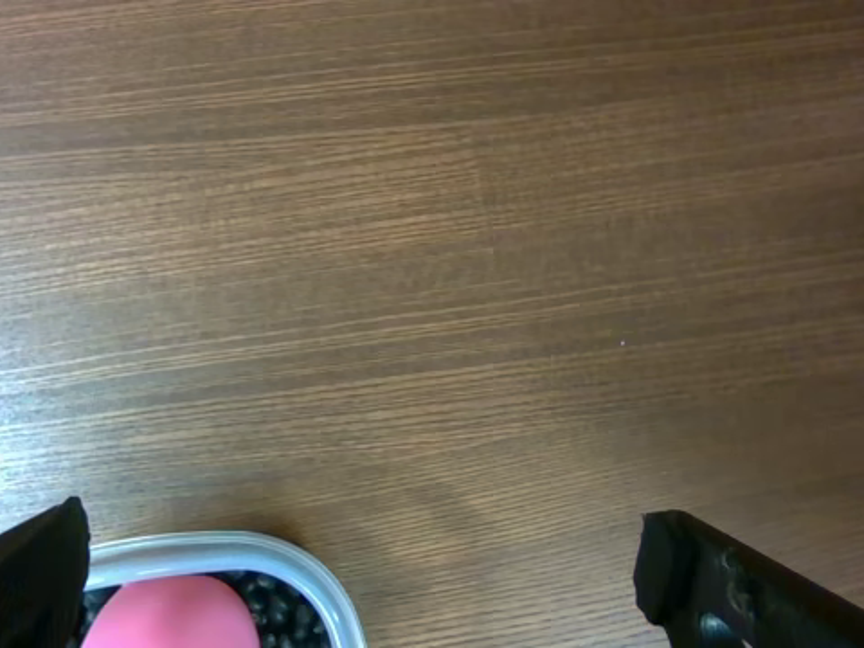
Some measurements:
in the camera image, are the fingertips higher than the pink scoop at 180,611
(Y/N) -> Y.
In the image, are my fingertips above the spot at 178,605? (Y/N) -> Y.
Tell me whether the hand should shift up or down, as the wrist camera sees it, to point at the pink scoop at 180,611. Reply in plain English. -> Down, as the camera sees it.
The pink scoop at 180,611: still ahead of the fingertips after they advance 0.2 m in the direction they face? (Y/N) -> N
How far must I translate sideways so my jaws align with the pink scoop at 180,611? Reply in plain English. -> That's 0.067 m left.
